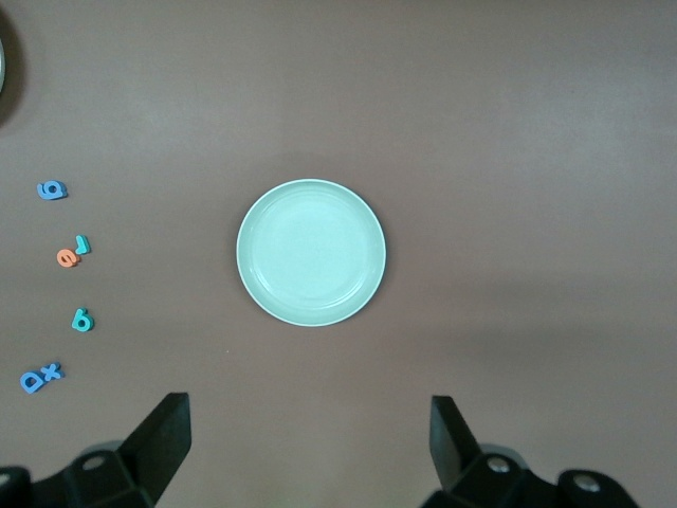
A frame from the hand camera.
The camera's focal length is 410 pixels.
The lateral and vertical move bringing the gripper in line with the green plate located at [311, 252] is 26 millimetres to the left and 17 millimetres up.
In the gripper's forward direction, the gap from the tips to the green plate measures 406 millimetres.
